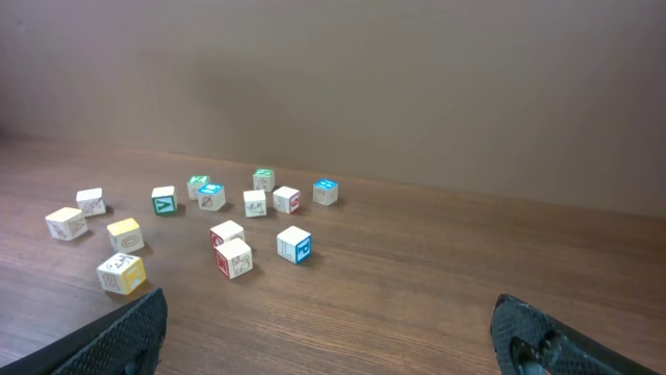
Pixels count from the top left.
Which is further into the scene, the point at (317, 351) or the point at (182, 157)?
the point at (182, 157)
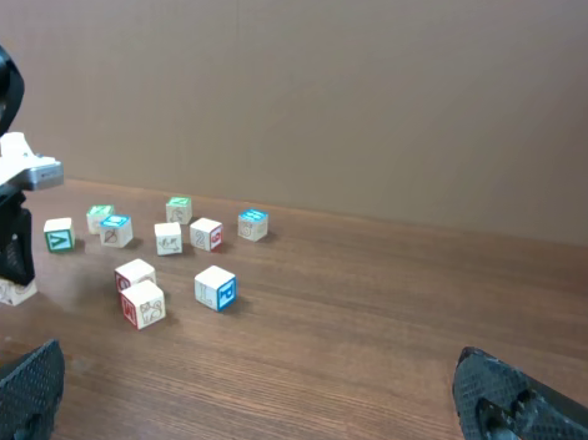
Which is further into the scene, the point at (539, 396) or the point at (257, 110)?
the point at (257, 110)
